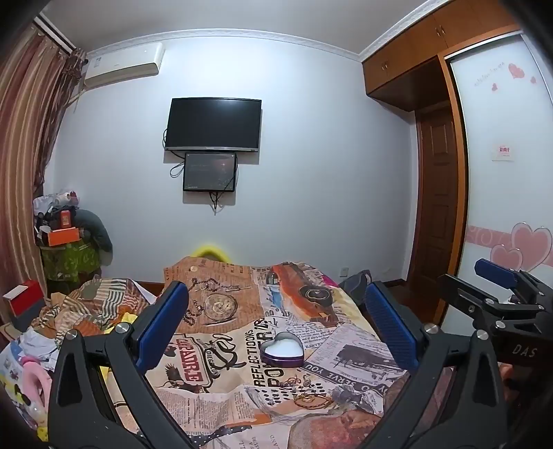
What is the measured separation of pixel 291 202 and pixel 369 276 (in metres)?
0.97

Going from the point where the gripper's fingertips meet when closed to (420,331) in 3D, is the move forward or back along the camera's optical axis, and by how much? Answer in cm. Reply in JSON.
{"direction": "back", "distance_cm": 6.4}

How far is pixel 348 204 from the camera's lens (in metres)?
1.86

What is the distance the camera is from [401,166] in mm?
1958

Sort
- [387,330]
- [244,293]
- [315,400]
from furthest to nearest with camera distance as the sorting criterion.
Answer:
1. [244,293]
2. [315,400]
3. [387,330]

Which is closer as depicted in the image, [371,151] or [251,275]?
[251,275]

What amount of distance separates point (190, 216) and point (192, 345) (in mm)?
1275

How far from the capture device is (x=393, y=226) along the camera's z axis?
202.1cm

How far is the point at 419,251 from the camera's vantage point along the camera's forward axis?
1.91 m

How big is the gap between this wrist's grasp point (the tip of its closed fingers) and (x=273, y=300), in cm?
74.9

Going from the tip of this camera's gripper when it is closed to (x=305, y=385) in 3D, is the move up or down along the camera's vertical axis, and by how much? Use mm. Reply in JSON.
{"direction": "down", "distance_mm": 292}

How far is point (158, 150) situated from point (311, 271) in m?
1.45

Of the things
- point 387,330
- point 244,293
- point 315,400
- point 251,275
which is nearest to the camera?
point 387,330

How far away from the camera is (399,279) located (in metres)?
2.15

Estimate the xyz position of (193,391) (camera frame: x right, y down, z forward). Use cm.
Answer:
(-16.1, 32.7, 28.8)

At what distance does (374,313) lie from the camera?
0.10m

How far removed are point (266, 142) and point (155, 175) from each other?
3.074 ft

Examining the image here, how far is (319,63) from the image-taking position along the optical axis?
5.333ft

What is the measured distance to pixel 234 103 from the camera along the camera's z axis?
4.793 ft

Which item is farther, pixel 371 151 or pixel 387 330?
pixel 371 151

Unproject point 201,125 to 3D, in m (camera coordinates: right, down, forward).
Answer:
(-0.573, -0.738, 1.428)

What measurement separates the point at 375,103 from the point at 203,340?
240.5cm

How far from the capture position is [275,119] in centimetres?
162.0

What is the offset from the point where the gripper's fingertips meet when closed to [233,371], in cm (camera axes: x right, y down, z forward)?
(-9.2, 27.9, 22.9)

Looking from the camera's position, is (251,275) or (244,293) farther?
(251,275)

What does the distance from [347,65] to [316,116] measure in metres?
0.80

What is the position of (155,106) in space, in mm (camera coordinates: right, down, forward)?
(-1021, -973, 1374)
